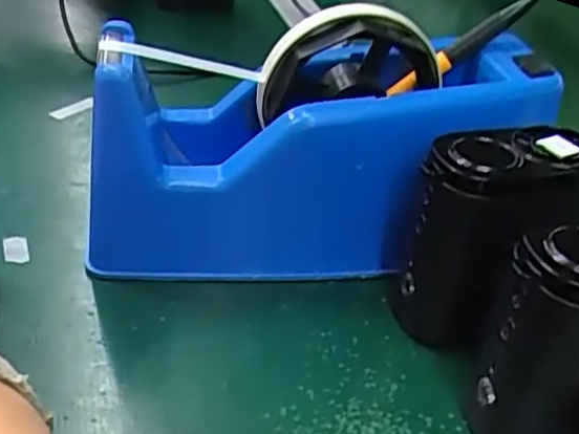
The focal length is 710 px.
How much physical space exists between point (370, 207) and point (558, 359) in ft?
0.47

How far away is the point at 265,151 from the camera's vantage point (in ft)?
0.94

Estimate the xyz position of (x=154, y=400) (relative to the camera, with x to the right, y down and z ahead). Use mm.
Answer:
(-49, 67, 254)

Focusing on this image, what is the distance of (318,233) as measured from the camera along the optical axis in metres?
0.36

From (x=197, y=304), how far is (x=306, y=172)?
0.07 m

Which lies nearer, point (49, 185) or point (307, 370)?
point (307, 370)

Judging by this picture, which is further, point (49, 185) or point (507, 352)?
point (49, 185)

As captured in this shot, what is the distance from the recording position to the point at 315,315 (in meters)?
0.30

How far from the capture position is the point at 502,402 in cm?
24.1

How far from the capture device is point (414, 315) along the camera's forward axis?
11.43 inches

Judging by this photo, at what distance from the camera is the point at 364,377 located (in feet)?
0.89

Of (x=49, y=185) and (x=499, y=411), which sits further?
(x=49, y=185)

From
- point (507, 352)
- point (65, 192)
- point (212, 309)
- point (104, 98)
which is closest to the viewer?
point (507, 352)

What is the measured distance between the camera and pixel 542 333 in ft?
0.72

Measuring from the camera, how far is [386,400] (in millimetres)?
266

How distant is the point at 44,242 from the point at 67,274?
0.03 m

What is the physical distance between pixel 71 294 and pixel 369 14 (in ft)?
0.56

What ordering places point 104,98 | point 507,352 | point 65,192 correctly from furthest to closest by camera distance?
point 65,192 → point 104,98 → point 507,352

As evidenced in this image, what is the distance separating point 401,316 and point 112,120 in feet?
0.46

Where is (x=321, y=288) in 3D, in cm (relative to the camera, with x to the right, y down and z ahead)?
(1.4, 3.2, 31.6)

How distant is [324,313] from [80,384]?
104mm

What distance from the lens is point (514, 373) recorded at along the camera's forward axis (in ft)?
0.77

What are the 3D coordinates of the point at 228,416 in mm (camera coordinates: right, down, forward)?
(-22, 71, 251)
